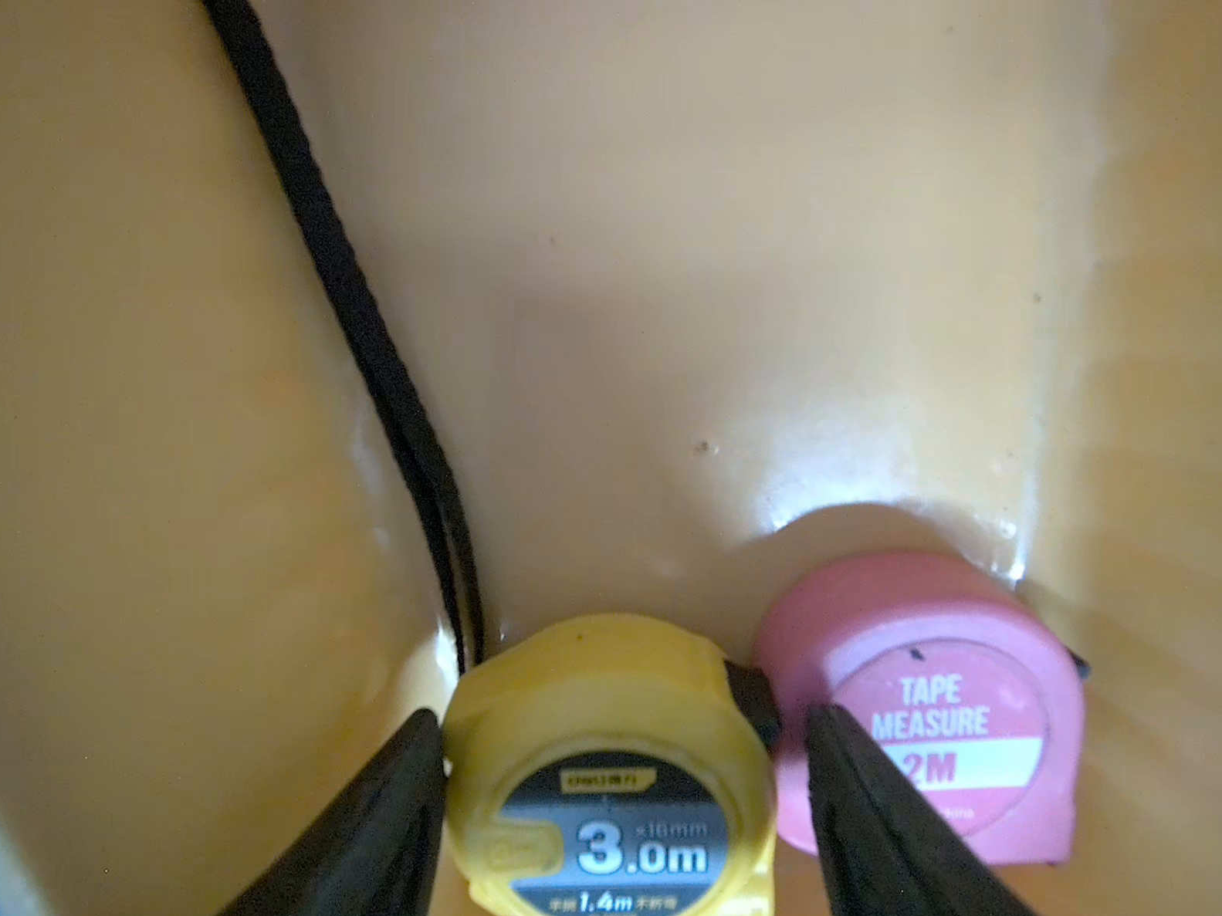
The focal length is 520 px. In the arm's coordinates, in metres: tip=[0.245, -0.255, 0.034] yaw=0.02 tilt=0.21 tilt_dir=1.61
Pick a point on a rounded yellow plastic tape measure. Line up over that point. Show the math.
Rounded yellow plastic tape measure: at (610, 776)
Where the gripper would land: (621, 742)
Gap right in the image ≈ -0.002 m
Gap up in the image ≈ 0.002 m
Image right, in the arm's axes = (cos(yaw), sin(yaw)) = (cos(0.02), sin(0.02)) = (1.000, 0.020)
Image up, in the arm's axes = (-sin(yaw), cos(yaw)) = (-0.020, 1.000)
Move = gap right × image right + gap up × image up = -0.002 × (1.000, 0.020) + 0.002 × (-0.020, 1.000) = (-0.002, 0.002) m
Target = tip + move = (0.245, -0.255) + (-0.002, 0.002) = (0.243, -0.253) m
Distance to move = √((-0.002)² + 0.002²) = 0.003 m
Already lined up (within 0.02 m)? 0.003 < 0.02, so yes
